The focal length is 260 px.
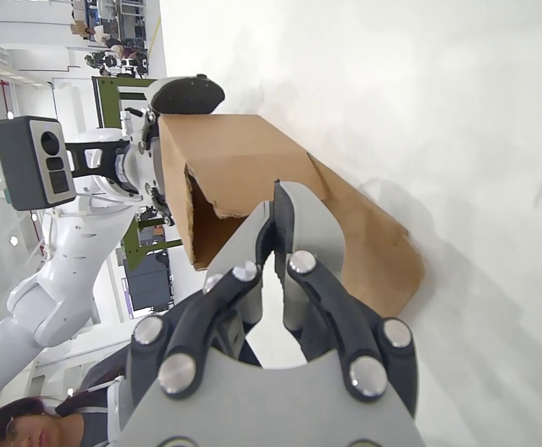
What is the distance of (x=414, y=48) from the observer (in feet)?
0.275

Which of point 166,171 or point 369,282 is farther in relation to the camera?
point 166,171

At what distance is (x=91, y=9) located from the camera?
3983 millimetres

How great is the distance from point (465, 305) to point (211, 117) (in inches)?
7.50

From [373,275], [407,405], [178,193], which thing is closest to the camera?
[407,405]

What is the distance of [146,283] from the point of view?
447.3 centimetres

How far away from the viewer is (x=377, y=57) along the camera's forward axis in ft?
0.324

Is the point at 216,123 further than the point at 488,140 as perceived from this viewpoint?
Yes

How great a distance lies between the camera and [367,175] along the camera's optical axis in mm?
121

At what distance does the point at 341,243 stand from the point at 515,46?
8.0cm

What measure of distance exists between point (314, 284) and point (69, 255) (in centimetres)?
41.6

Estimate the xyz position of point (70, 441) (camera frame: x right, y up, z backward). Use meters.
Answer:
(-0.524, -0.572, -0.665)

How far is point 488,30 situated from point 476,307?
0.093 metres

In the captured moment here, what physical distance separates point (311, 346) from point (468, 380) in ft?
0.229

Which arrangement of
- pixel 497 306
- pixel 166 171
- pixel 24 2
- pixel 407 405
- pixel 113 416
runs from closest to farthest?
pixel 407 405 < pixel 497 306 < pixel 166 171 < pixel 113 416 < pixel 24 2

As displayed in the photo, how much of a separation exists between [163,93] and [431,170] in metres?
0.183

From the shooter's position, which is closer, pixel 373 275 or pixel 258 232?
pixel 258 232

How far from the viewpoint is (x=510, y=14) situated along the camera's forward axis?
0.057m

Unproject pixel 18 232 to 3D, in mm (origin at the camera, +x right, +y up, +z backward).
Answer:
(-5213, -194, -5178)

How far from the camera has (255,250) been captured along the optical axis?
0.097 m

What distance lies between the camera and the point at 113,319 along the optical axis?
17.657ft

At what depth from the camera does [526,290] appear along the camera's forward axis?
0.073 meters

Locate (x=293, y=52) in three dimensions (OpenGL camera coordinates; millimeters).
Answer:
(13, 108, -149)
